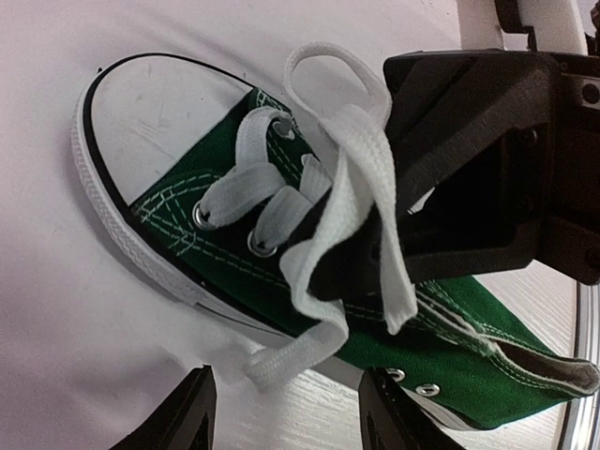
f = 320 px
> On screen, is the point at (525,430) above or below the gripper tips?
Below.
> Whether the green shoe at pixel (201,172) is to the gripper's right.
Nope.
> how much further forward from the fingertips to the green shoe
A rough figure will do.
Around 3 centimeters.
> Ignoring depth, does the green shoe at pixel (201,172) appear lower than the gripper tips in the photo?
Nope.
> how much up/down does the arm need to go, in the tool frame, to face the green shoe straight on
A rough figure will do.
6 centimeters up.
